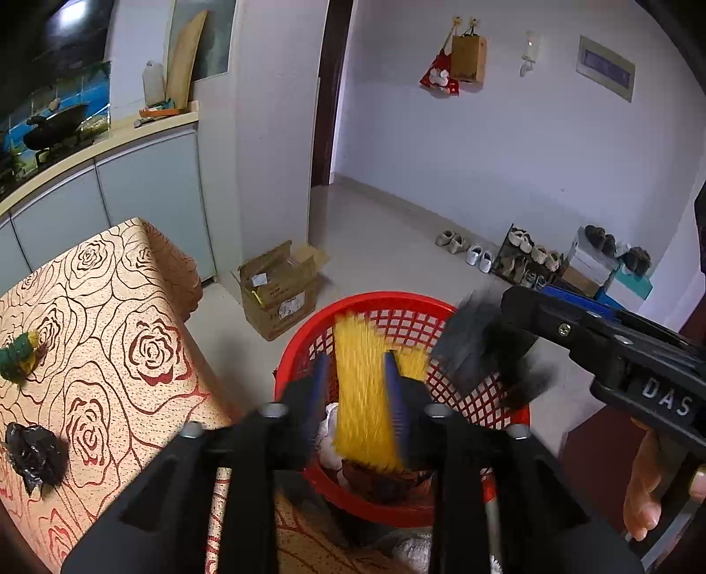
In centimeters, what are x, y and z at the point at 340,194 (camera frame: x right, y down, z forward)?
(-9.8, -79.8, 208.3)

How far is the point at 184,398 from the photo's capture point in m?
0.15

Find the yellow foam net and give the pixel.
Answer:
[362,398]

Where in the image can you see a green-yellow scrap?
(20, 356)

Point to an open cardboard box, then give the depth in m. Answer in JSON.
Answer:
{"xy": [280, 289], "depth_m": 0.906}

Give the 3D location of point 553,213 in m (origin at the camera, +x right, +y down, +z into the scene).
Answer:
(1.228, -0.491, 1.274)

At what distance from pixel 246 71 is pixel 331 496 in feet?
2.77

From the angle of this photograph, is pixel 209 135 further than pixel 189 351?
Yes

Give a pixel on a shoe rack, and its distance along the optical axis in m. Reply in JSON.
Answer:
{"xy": [530, 261], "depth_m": 1.345}

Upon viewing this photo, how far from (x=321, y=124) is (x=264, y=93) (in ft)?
4.77

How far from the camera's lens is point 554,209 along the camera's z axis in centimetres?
125.8

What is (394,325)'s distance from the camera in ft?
0.92

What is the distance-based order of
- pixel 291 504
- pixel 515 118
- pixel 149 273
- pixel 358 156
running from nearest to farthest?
pixel 291 504 → pixel 149 273 → pixel 515 118 → pixel 358 156

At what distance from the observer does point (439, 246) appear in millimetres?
1677

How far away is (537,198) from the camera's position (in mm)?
1311

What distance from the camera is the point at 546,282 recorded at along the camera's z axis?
1.31m

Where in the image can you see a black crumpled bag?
(35,451)

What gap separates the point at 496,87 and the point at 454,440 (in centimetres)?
183.0

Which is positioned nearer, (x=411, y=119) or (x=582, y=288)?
(x=582, y=288)

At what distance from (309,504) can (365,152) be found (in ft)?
7.27

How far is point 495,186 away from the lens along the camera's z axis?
1.46 m

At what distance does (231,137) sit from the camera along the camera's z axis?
619 millimetres

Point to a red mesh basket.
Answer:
[397, 298]
